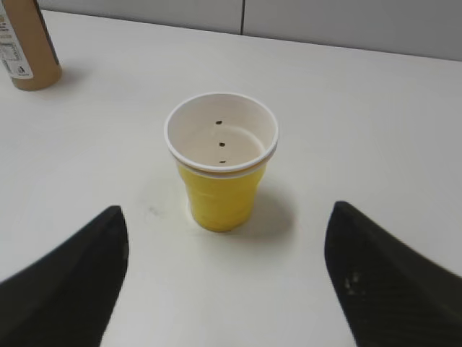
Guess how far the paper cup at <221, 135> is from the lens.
Roughly 258 mm
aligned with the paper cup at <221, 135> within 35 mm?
Yes
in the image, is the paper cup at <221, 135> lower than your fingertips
No
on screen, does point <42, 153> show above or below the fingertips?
Above
